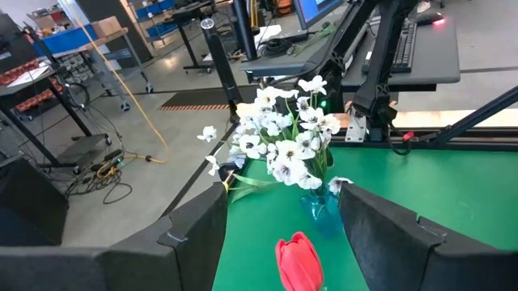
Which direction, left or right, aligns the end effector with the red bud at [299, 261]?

Right

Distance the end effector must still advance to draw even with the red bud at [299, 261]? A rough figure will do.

5cm

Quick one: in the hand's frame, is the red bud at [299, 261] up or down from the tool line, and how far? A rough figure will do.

Down by 9cm

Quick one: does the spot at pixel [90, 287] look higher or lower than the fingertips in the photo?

Lower

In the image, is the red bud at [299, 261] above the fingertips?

No

